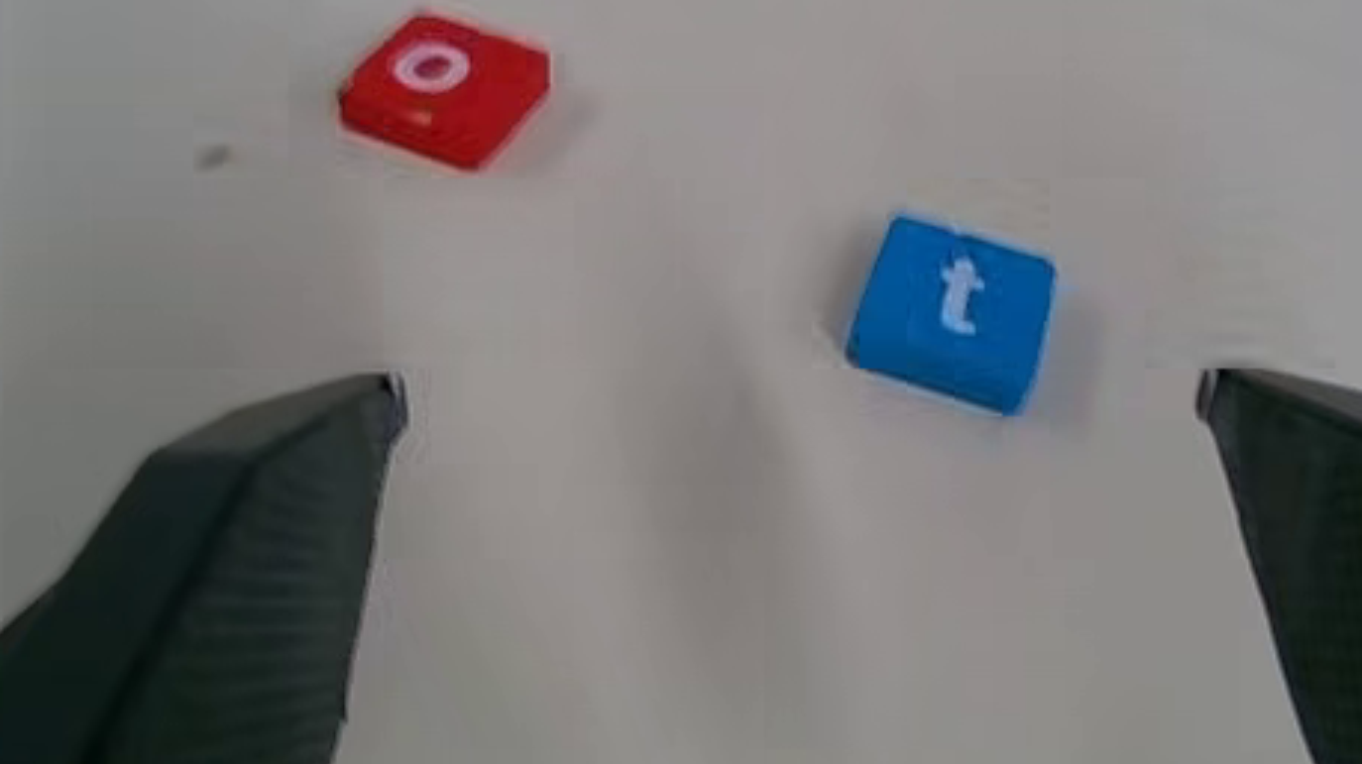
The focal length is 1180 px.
the blue block @ (953, 313) real width	3.1 cm
depth to the blue block @ (953, 313)	20.1 cm
